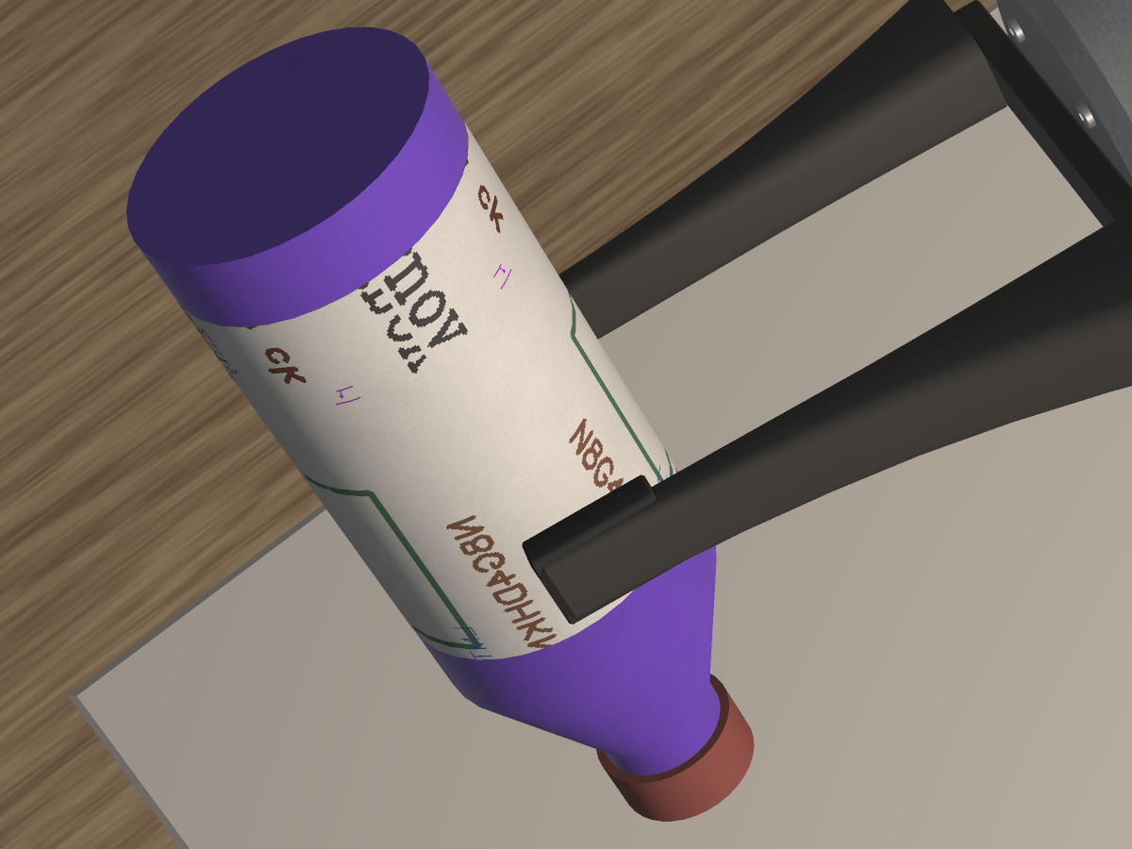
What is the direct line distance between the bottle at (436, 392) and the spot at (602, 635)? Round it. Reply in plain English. It comes to 7 centimetres.
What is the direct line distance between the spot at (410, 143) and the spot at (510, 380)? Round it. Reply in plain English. It comes to 5 centimetres.
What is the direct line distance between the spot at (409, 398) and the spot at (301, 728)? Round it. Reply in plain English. It comes to 32 centimetres.
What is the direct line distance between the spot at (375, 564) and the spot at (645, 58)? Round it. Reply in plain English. It comes to 113 centimetres.
